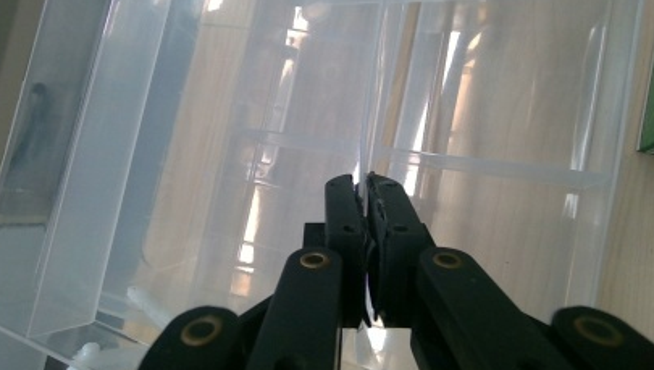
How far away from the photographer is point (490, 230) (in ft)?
0.85

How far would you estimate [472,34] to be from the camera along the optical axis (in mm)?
279

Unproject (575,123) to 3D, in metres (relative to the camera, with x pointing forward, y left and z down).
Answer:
(0.246, -0.175, -0.043)

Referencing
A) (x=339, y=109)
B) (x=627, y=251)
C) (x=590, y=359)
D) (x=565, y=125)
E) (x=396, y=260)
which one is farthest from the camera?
(x=339, y=109)

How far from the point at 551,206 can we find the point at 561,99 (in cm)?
7.7

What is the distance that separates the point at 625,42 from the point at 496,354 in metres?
0.29

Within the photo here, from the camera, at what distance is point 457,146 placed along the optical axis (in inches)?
10.81

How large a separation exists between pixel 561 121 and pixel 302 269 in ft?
0.84

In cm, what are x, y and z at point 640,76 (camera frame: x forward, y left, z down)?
(23.5, -21.1, -7.3)

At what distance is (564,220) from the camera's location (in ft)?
0.80

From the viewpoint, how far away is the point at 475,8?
280 mm

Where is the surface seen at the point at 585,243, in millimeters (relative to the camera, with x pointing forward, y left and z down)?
(236, -175, 39)

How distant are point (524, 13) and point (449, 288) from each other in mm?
283

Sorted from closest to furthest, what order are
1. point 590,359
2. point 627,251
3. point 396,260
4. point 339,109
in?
1. point 590,359
2. point 396,260
3. point 627,251
4. point 339,109

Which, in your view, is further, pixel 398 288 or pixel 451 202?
pixel 451 202

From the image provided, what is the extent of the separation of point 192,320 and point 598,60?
0.30 metres

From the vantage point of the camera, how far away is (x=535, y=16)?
263 mm

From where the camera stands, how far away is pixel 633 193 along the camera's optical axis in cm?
22.9

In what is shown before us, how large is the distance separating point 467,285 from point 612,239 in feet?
0.76

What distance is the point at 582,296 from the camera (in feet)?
0.77

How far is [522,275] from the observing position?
0.25m

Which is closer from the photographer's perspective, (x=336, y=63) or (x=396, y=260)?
(x=396, y=260)

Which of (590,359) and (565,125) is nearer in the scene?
(590,359)
